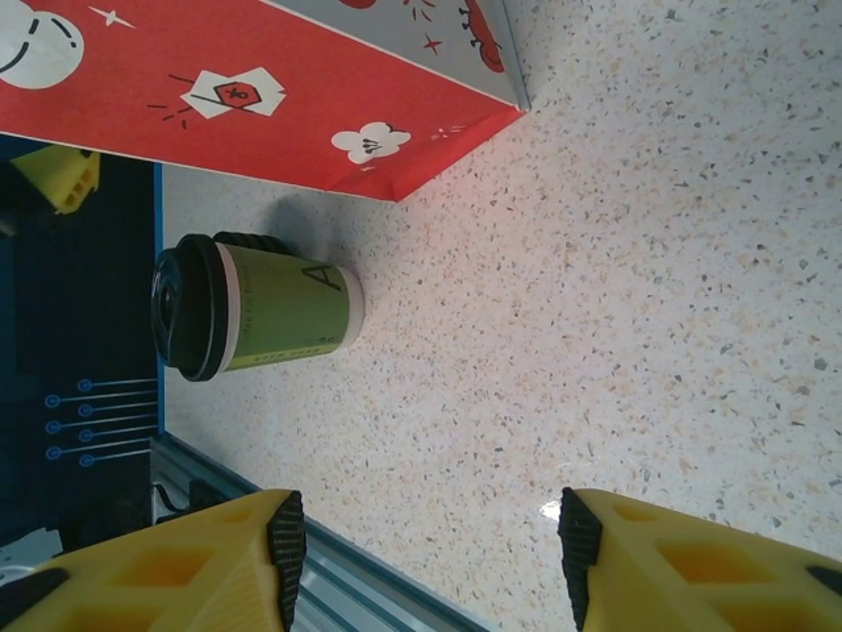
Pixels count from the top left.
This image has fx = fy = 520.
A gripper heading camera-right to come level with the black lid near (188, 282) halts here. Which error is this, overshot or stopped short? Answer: overshot
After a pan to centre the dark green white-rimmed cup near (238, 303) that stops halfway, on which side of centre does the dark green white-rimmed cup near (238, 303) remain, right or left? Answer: left
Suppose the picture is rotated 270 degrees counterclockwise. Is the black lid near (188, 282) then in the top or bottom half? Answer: top
